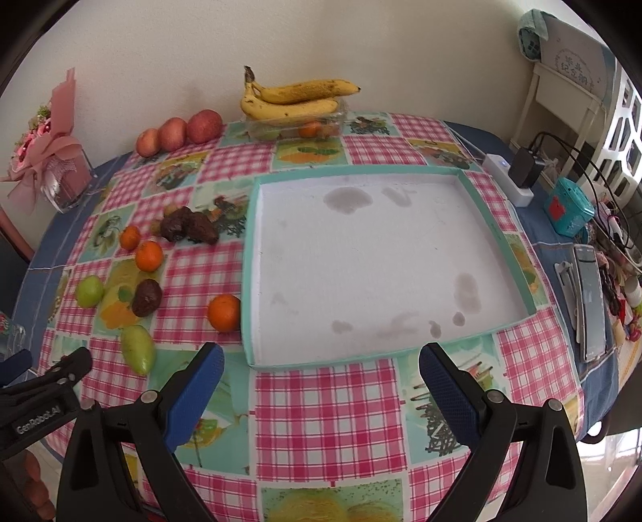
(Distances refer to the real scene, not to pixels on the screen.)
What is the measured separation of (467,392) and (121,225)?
46.8 centimetres

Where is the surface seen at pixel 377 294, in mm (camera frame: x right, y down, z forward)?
(55, 18, 233)

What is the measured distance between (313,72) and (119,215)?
0.47 m

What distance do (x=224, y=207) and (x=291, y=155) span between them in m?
0.14

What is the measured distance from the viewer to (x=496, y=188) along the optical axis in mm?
313

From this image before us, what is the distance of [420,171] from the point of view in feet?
0.98

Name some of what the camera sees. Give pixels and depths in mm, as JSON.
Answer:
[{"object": "white tray", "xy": [373, 257], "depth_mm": 253}]

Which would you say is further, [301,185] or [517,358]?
[301,185]

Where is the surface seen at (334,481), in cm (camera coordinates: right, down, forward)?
(1.1, 16.2, 14.4)

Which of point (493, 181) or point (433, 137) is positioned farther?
point (433, 137)

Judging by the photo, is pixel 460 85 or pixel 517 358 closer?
pixel 517 358

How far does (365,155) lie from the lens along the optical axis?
13.67 inches

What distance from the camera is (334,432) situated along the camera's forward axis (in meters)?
0.17

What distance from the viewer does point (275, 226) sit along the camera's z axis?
0.916 ft

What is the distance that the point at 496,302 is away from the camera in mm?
221

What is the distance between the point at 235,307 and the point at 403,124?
0.48 m

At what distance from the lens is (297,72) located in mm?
384

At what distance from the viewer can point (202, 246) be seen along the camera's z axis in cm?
27.4
